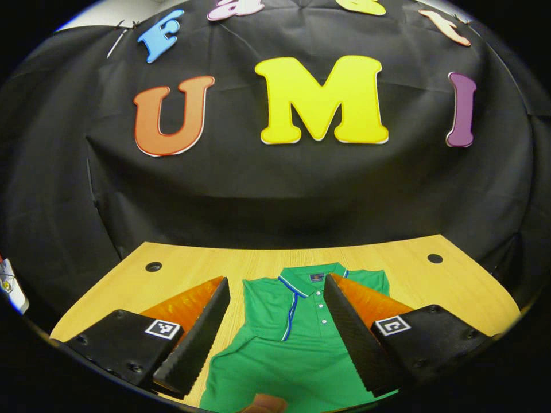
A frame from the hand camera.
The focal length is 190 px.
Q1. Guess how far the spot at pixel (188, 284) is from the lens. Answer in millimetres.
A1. 446 mm.

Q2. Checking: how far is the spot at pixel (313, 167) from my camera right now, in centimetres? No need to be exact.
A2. Maybe 56 cm.

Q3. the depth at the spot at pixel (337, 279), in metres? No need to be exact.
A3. Approximately 0.13 m.

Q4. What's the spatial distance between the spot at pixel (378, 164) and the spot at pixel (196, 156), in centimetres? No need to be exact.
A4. It's about 61 cm.

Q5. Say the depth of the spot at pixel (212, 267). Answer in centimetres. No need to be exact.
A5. About 55 cm from the camera.

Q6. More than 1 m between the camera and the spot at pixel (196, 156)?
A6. No

